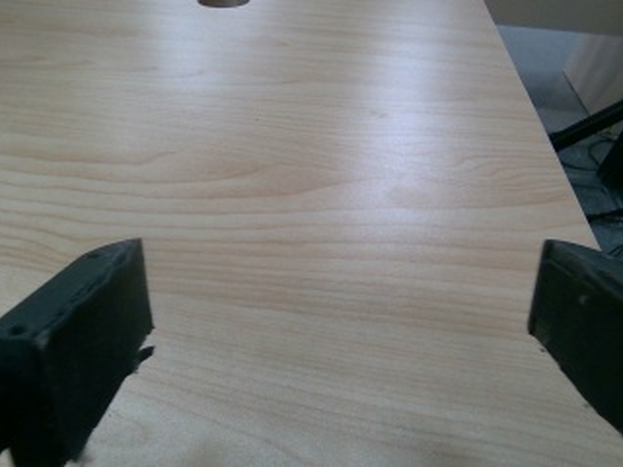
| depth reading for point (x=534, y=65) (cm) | 197 |
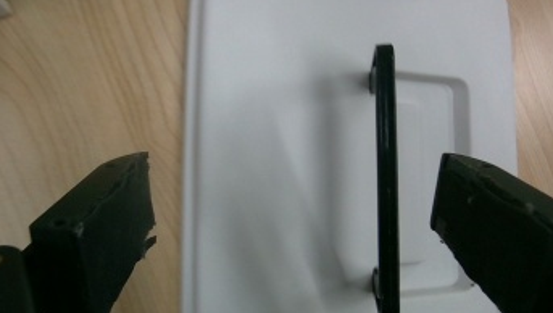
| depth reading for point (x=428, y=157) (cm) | 18 |
